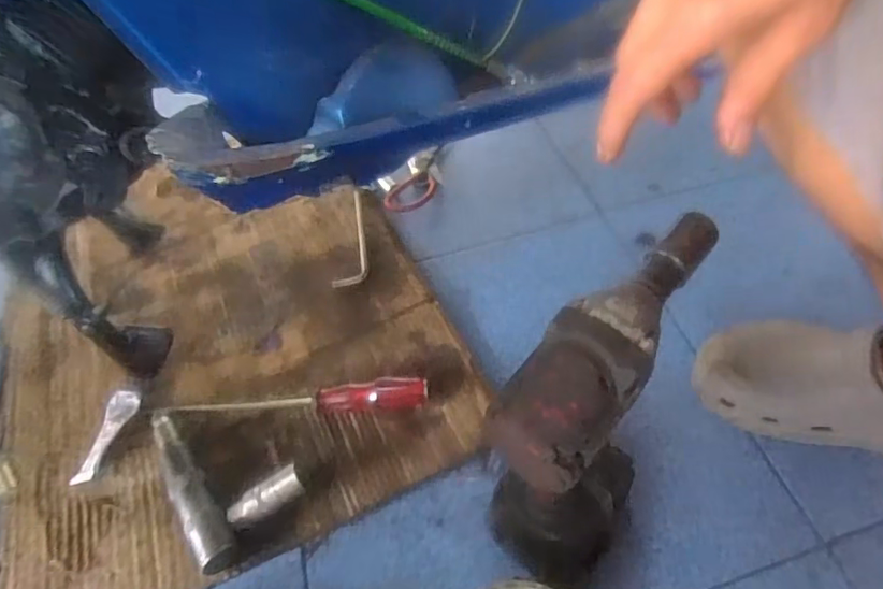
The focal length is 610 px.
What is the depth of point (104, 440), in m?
0.555
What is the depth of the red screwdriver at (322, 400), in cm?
57.1
